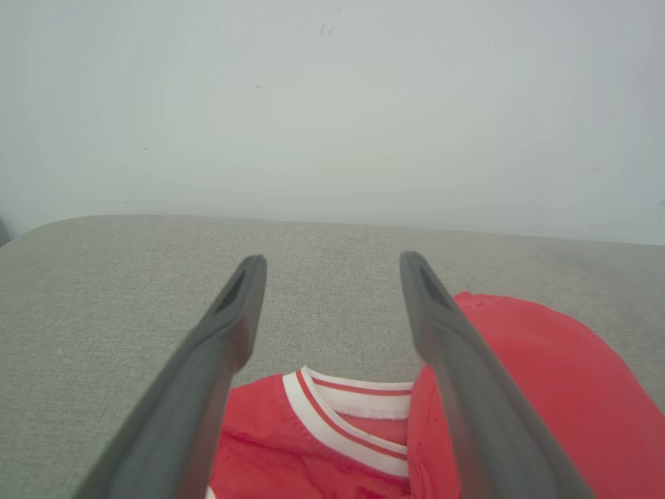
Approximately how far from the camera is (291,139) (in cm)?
60.7

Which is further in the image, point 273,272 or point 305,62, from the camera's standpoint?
point 305,62

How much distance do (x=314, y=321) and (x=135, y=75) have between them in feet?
1.74

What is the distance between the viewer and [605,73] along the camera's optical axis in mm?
544

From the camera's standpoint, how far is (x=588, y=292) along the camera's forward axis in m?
0.37

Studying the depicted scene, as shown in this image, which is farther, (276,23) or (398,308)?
(276,23)

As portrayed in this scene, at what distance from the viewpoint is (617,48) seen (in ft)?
1.72

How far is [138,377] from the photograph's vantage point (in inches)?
10.16

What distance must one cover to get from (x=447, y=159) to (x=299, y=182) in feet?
0.93

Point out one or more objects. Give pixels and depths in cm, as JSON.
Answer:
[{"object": "collar", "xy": [354, 409], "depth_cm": 22.8}]

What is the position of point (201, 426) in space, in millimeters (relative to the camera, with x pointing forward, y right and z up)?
(63, -24, -32)

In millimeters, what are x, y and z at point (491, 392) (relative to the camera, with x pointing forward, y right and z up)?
(61, 29, -27)

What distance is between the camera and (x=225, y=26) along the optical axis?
1.704 ft

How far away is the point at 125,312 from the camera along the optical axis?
0.31 metres

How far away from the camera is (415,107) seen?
0.58m

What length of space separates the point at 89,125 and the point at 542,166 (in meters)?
0.84

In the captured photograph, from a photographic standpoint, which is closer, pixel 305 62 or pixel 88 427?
pixel 88 427

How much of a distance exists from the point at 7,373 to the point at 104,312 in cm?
7.8
